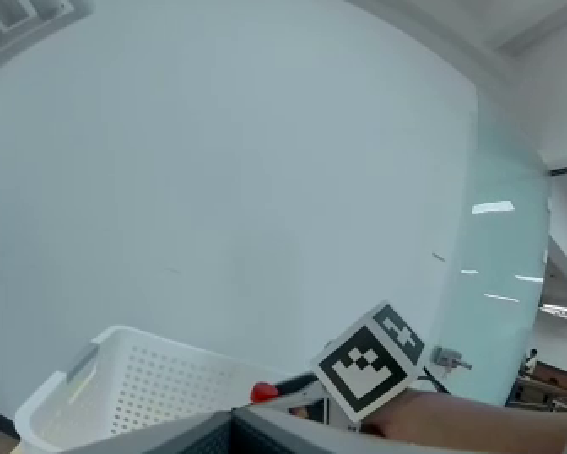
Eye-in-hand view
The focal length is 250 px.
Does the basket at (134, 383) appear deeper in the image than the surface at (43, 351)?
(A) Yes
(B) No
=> (B) No
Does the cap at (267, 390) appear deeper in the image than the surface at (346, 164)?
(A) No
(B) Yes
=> (A) No
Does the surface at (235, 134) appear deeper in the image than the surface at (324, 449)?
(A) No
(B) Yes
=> (B) Yes
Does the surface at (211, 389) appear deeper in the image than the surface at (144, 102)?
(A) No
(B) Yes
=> (A) No
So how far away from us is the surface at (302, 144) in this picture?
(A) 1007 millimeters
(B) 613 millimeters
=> (A) 1007 millimeters
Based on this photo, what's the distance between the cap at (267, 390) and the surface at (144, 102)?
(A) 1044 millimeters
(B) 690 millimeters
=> (A) 1044 millimeters
